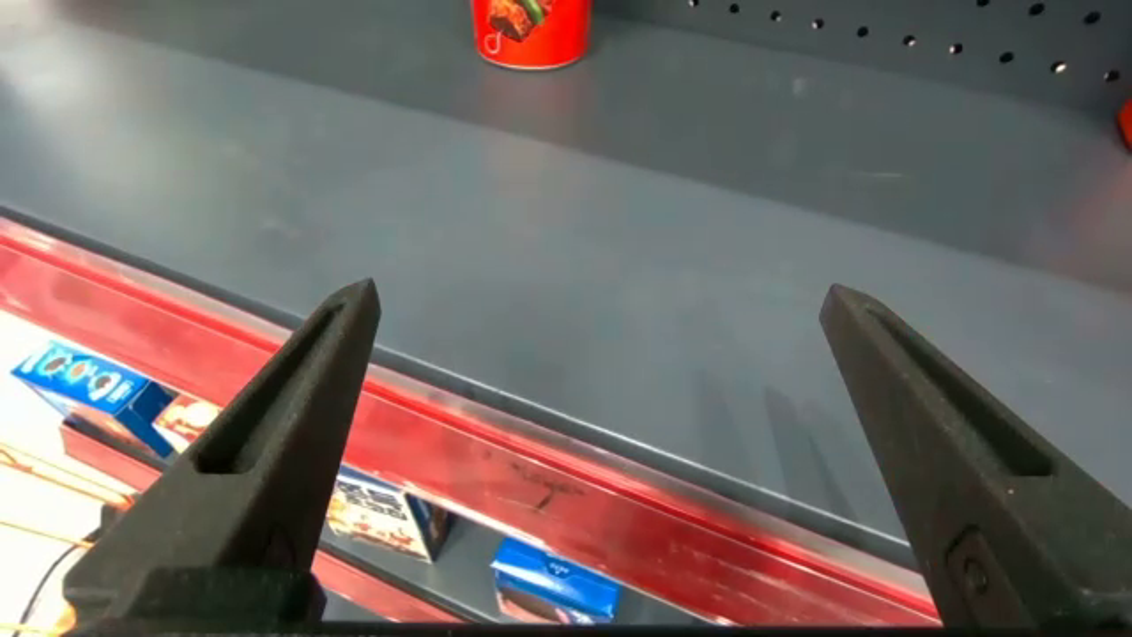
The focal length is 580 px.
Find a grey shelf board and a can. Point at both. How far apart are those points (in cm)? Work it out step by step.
Grey shelf board: pixel (604, 214), depth ≈ 23.6 cm
Can: pixel (533, 32), depth ≈ 28.9 cm
Difference across the image ≈ 10.4 cm
Depth difference = 28.9 - 23.6 = 5.3 cm
Straight-line distance = √(difference across the image² + depth difference²) = √(10.4² + 5.3²) = 11.7 cm
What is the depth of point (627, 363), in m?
0.194
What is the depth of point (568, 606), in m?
0.400
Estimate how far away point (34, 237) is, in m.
0.218
